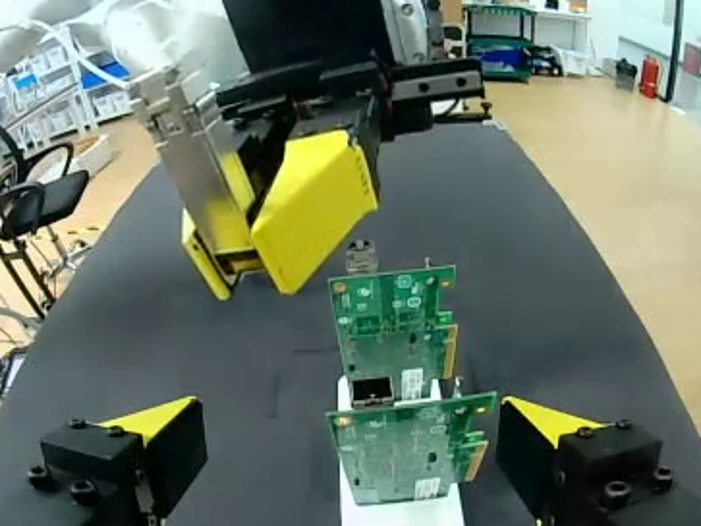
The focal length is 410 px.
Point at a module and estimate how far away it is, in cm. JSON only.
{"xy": [394, 331], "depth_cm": 22.6}
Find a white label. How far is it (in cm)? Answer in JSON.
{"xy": [412, 379], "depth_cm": 25.7}
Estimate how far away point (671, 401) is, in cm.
25.9
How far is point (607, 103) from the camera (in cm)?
302.9
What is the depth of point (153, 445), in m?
0.074
